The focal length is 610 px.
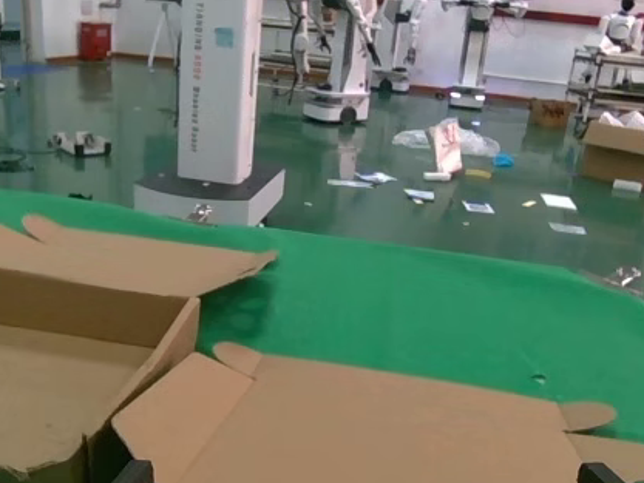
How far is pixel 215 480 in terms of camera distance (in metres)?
0.32

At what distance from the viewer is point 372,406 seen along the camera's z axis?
1.448 feet

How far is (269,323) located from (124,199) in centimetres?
290.1

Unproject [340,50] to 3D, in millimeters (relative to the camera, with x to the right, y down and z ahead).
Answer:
(164, -1706, 5350)

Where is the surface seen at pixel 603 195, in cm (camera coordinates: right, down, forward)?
(193.0, -31.8, 414.1)

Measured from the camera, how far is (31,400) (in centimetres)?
43.2

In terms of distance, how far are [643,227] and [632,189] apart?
0.94m

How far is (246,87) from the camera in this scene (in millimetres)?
2561

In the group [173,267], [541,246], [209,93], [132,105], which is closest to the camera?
[173,267]

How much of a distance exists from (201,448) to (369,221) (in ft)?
9.45

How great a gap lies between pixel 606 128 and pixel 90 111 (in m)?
4.13

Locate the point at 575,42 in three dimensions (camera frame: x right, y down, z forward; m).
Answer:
(2.754, -2.168, 6.504)

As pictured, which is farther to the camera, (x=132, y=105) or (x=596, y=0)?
(x=596, y=0)

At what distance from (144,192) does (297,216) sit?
2.931 ft

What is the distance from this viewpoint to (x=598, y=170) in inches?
175.52

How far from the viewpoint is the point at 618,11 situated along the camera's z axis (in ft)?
20.79

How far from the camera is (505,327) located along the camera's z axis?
0.60 meters

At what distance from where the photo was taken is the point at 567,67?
658.2cm

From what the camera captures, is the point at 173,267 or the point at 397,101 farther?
the point at 397,101

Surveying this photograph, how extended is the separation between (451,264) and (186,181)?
205.8 cm

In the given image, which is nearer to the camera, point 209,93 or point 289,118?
point 209,93

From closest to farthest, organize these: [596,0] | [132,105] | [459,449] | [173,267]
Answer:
[459,449]
[173,267]
[132,105]
[596,0]

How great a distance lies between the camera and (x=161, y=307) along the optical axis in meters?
0.50
